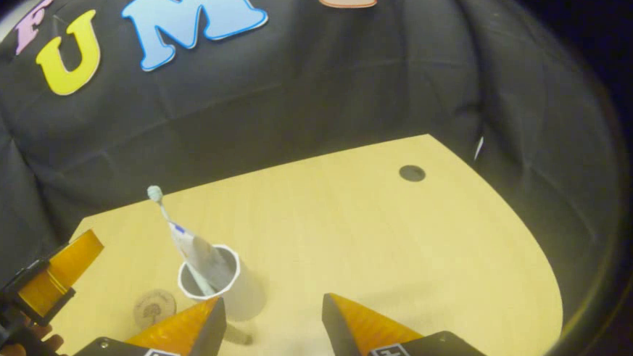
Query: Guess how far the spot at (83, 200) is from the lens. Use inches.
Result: 20.9 in.
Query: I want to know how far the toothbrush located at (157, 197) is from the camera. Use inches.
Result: 8.6 in.
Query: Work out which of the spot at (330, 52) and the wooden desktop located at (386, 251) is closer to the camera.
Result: The wooden desktop located at (386, 251).
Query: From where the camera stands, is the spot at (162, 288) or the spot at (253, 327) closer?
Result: The spot at (253, 327).
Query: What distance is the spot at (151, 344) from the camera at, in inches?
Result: 2.3 in.
